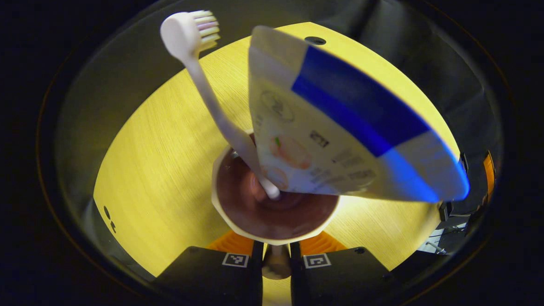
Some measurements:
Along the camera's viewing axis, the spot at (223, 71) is 243 mm out.
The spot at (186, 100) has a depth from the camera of 236 mm.
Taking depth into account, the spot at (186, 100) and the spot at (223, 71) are 95 mm apart.
